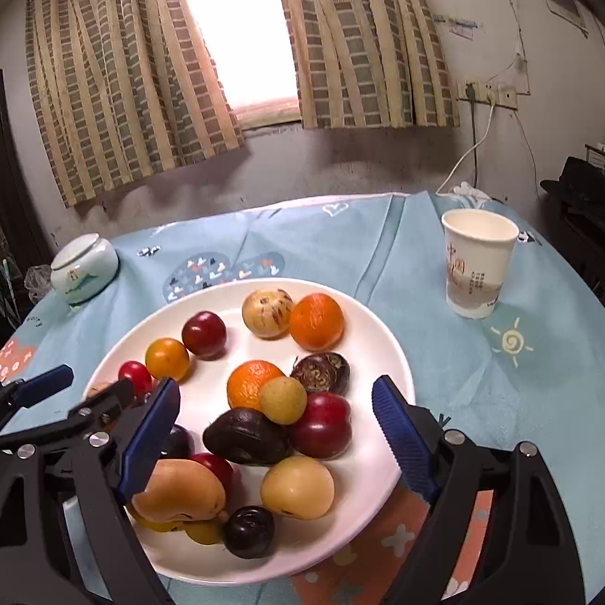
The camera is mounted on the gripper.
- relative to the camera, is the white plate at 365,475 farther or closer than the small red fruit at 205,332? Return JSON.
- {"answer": "closer"}
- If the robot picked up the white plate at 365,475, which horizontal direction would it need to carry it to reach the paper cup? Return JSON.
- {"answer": "right"}
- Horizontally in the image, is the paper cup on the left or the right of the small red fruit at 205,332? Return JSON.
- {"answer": "right"}
